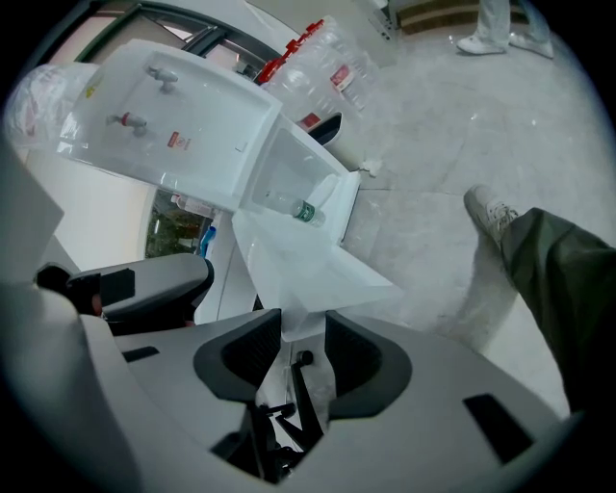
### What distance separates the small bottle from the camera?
0.455 meters

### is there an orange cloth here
nope

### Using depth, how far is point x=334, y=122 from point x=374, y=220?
0.436 meters

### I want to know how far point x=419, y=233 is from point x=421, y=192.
0.133 meters

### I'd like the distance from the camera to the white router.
This photo doesn't show any white router.

